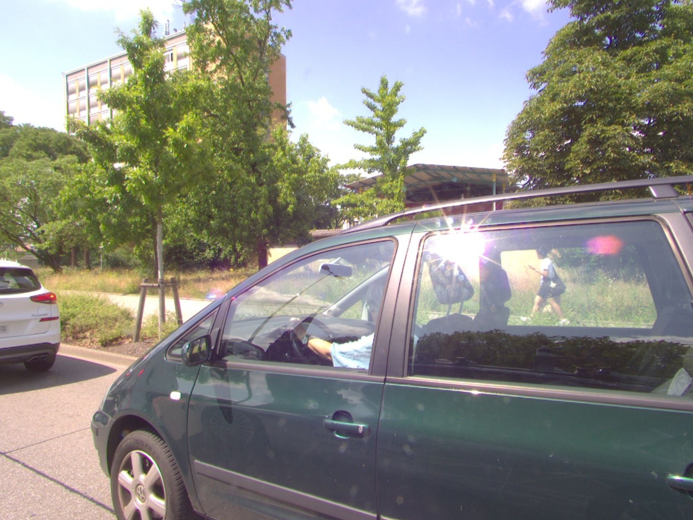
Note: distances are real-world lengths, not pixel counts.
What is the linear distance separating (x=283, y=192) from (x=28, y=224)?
2516cm

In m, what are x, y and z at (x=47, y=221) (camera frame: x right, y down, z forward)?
(-20.82, -2.55, 30.05)

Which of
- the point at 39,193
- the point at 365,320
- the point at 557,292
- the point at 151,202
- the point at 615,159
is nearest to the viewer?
the point at 557,292

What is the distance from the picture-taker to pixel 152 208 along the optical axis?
25.6ft

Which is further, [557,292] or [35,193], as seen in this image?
[35,193]

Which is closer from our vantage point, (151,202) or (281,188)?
(151,202)

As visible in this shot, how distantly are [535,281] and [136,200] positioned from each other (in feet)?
25.1

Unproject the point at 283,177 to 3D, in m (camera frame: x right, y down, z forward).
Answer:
(-2.82, -3.59, 19.52)

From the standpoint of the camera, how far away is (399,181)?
16106 mm

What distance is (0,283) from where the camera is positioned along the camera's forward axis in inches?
247

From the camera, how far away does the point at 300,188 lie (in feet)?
68.1

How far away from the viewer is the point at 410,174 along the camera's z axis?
53.7 ft

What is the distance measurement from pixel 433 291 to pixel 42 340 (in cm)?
626

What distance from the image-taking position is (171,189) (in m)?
8.00

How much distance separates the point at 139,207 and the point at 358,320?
5927 millimetres

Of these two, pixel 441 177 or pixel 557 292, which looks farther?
pixel 441 177

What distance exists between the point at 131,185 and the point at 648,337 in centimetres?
712

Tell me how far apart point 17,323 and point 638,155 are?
1440 cm

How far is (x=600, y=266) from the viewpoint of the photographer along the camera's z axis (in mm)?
1328

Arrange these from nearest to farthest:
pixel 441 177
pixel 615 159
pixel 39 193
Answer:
pixel 615 159 < pixel 39 193 < pixel 441 177

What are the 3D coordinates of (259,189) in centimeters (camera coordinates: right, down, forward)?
(-389, -306, 1937)

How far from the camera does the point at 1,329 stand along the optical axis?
5.48m

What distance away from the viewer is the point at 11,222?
31974 millimetres
